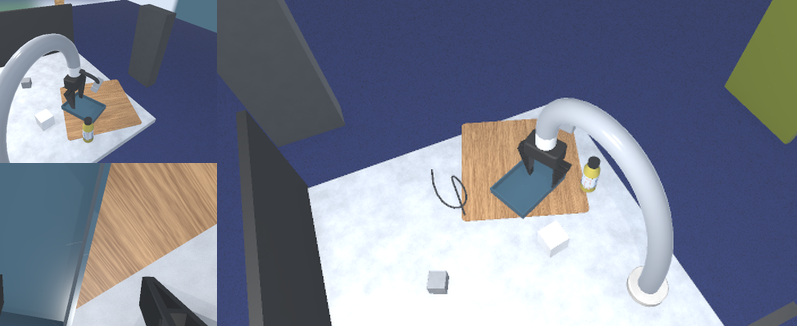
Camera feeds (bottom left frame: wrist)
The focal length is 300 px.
- Assess if the spot at pixel (130, 316) is at a larger distance from the camera than the tray @ (0, 192).
- yep
- Is the spot at pixel (207, 205) more than 100 mm from where the picture was taken?
- yep
- What's the distance to the spot at pixel (121, 229) from the camera position, in mm?
- The camera is separated from the spot at pixel (121, 229) by 217 mm.
- How far would I have to move to get from the spot at pixel (207, 205) to the tray @ (0, 192) in a straight line, in mm?
- The Euclidean distance from the spot at pixel (207, 205) to the tray @ (0, 192) measures 140 mm.
- Can you tell how far the spot at pixel (91, 197) is from the camera, in mm?
- Judging by eye, the spot at pixel (91, 197) is 200 mm from the camera.
- Q: distance between the spot at pixel (130, 316) and the spot at pixel (121, 229), in mm?
- From the spot at pixel (130, 316) to the spot at pixel (121, 229) it is 76 mm.
